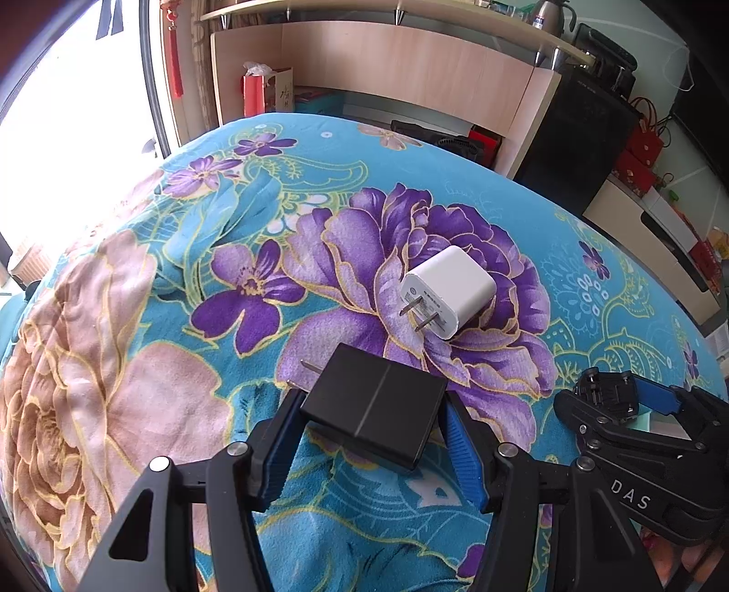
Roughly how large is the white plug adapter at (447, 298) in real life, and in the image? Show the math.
Actual span ≈ 4.1 cm
Endpoints: (417, 266), (469, 320)
Span in pixels = √((469 − 417)² + (320 − 266)²) = 75 px
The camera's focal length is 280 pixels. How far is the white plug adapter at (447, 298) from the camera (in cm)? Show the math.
Distance from the camera = focal length × actual span / span in pixels = 280 × 4.1 / 75 = 15.3 cm
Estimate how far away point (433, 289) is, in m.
0.143
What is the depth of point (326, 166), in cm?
22.6
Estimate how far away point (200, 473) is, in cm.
6.5
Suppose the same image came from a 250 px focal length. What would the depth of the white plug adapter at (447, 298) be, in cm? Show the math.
Distance from the camera = focal length × actual span / span in pixels = 250 × 4.1 / 75 = 13.7 cm
